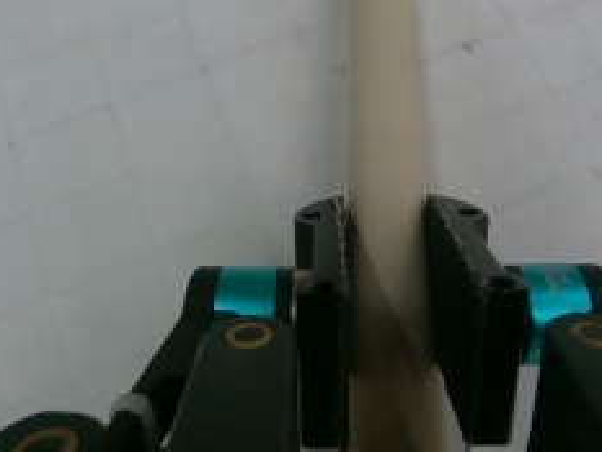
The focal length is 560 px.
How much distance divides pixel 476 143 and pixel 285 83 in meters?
0.046

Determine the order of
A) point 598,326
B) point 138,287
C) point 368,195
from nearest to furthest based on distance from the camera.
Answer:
point 598,326 → point 368,195 → point 138,287

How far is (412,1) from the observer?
0.132 meters

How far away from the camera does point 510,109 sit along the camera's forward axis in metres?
0.123

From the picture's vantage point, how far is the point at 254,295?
2.89 inches

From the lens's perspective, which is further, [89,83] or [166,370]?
[89,83]

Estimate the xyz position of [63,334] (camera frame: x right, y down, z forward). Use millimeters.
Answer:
(-49, 22, 118)

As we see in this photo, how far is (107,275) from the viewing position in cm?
12.1

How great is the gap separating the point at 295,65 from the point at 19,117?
0.219ft

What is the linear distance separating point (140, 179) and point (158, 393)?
72 millimetres

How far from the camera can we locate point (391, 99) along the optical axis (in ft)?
0.337

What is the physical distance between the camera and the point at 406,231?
9.1 centimetres

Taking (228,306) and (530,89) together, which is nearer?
(228,306)

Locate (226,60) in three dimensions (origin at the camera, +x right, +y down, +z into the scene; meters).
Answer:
(-0.018, -0.039, 0.135)

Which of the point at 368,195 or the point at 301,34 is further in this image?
the point at 301,34

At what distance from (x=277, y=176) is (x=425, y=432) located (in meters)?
0.063

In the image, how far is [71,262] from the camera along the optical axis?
12.3cm

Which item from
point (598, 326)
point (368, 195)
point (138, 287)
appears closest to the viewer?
point (598, 326)

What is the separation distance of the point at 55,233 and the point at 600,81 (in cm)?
12.6

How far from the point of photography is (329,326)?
0.223 ft

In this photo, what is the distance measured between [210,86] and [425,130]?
0.167 ft

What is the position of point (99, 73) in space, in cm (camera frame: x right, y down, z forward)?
(-4.8, -3.7, 13.7)

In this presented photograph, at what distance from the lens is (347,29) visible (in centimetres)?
13.3
